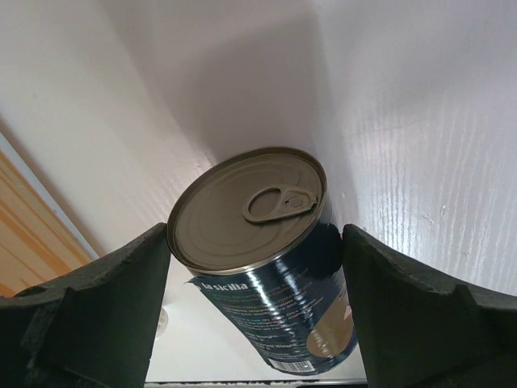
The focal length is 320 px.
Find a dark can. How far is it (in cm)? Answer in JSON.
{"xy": [254, 234], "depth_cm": 12.1}
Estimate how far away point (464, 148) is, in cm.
15.4
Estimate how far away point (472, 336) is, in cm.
6.0
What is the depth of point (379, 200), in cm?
18.0
